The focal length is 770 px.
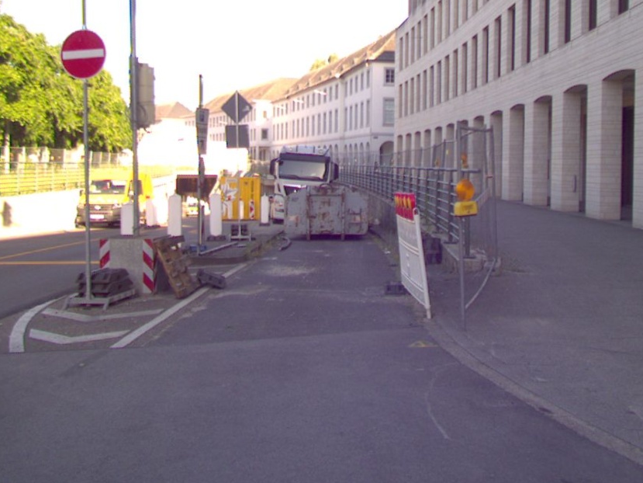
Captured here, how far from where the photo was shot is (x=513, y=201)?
3118 centimetres

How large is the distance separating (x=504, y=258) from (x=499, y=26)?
75.5 ft

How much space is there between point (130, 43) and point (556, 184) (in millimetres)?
17423

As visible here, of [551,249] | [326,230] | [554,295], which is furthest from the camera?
[326,230]

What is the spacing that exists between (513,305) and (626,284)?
81.0 inches

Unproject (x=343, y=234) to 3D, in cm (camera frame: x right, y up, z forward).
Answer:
(65, 20, 2191)

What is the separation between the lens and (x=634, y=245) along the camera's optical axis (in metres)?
14.9

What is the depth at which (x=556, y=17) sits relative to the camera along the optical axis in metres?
24.4

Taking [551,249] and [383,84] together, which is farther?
[383,84]

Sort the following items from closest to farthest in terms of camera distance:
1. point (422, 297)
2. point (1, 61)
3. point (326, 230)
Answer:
1. point (422, 297)
2. point (326, 230)
3. point (1, 61)

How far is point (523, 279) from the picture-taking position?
34.7ft

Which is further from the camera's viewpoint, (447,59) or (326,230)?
(447,59)

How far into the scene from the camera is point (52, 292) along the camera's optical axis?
11.3m

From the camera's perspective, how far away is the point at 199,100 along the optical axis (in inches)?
585

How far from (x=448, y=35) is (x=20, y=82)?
80.9ft

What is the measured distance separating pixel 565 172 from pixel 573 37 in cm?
401

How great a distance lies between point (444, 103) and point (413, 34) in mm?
12971

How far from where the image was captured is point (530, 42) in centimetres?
2887

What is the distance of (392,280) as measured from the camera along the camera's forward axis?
12612 mm

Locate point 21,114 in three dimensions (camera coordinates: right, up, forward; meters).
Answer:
(-17.31, 7.17, 44.52)

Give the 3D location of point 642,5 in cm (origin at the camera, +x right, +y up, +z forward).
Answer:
(738, 525, 1724)

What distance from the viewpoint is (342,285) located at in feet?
39.3

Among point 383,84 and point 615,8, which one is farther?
point 383,84
